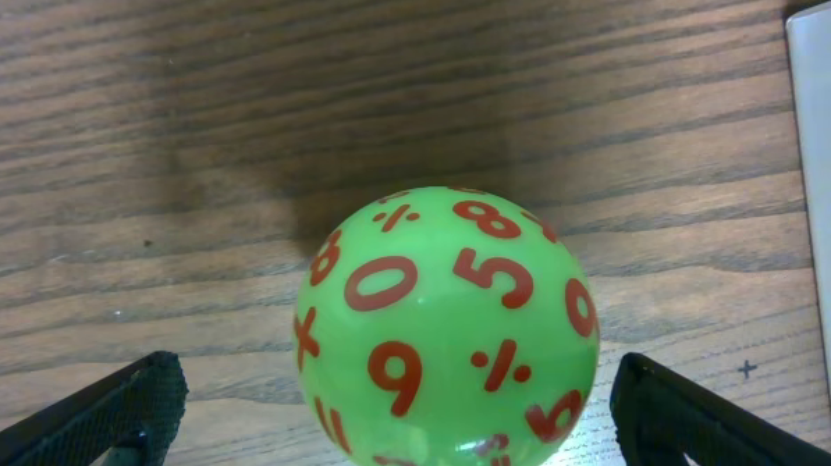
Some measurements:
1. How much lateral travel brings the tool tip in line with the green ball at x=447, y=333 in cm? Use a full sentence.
The lateral shift required before the jaws line up with the green ball at x=447, y=333 is 1.0 cm to the right.
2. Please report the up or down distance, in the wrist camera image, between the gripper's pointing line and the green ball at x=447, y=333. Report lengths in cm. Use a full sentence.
In the tool frame, the up-or-down offset from the tool line to the green ball at x=447, y=333 is 2.4 cm up.
